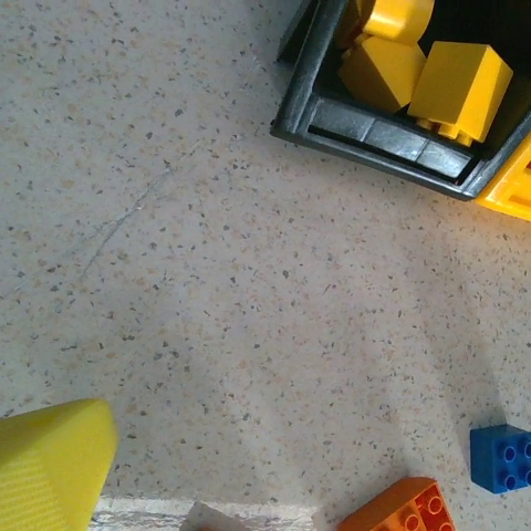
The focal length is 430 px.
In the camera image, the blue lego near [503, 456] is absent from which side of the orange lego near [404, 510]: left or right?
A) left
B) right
A) left
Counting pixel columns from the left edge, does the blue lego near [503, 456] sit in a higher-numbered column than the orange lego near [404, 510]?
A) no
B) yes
B) yes
